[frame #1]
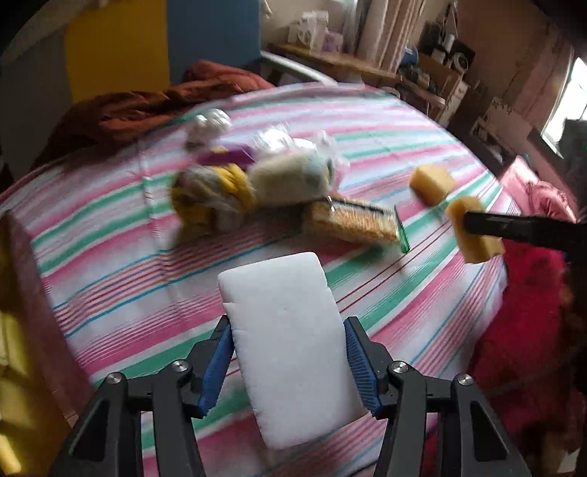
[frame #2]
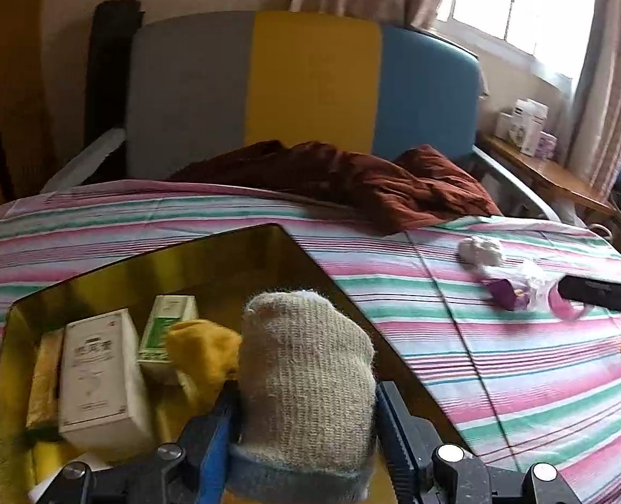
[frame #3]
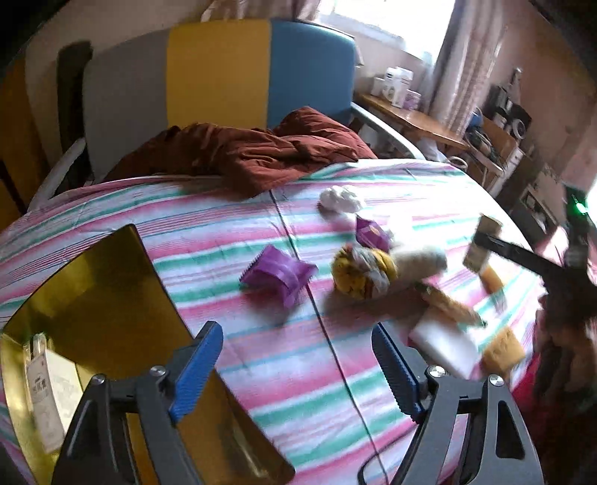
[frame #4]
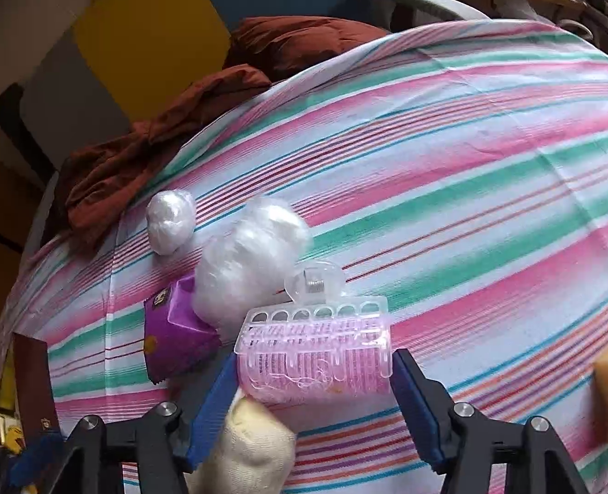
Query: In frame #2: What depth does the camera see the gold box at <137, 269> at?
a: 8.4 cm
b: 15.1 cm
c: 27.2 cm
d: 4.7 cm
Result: c: 27.2 cm
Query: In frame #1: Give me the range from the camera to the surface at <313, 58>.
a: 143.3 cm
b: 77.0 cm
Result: b: 77.0 cm
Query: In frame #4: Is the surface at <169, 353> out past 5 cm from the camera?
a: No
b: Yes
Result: b: Yes
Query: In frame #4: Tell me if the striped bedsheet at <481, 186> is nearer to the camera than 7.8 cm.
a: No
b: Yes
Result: a: No
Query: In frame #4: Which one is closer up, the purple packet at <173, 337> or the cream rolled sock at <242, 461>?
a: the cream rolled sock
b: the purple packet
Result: a: the cream rolled sock
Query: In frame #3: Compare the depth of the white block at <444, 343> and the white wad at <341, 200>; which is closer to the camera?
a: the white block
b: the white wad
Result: a: the white block
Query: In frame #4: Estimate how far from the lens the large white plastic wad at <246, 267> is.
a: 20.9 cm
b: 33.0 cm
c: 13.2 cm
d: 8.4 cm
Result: c: 13.2 cm
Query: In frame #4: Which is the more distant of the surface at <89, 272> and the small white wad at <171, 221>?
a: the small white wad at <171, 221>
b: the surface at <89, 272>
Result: b: the surface at <89, 272>
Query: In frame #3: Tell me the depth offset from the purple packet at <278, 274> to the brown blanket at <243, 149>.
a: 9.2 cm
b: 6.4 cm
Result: a: 9.2 cm
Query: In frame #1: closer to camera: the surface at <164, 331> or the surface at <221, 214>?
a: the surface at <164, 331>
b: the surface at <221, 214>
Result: a: the surface at <164, 331>
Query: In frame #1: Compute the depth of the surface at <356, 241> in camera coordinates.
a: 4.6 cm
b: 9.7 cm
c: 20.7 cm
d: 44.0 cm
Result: c: 20.7 cm
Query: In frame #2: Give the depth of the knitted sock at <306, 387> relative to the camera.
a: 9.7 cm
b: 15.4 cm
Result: a: 9.7 cm
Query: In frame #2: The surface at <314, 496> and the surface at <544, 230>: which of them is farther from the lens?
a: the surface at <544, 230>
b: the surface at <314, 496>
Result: a: the surface at <544, 230>
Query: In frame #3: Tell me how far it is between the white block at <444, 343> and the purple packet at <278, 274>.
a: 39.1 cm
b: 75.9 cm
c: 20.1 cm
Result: c: 20.1 cm
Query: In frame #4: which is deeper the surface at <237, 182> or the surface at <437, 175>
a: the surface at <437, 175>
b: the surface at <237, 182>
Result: b: the surface at <237, 182>
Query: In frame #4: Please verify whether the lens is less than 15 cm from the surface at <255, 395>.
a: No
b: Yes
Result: b: Yes
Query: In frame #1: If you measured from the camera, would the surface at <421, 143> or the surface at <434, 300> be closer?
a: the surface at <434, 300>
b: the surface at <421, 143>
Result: a: the surface at <434, 300>
